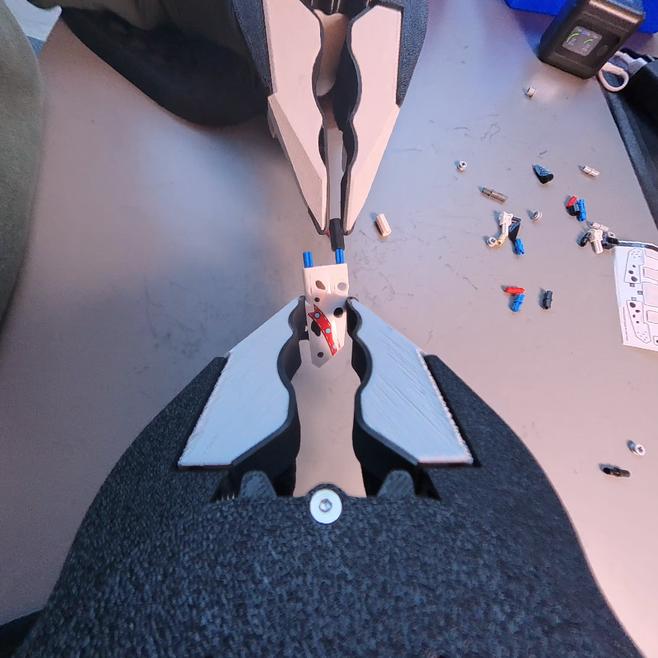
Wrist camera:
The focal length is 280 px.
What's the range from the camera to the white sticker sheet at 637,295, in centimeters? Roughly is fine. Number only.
24
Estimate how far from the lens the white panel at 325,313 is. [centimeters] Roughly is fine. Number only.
15
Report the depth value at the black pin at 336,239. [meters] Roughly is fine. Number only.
0.15
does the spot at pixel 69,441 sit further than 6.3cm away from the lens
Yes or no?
yes
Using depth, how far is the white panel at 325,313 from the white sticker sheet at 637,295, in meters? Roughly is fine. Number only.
0.29
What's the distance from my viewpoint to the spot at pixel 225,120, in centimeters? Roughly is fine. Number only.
22
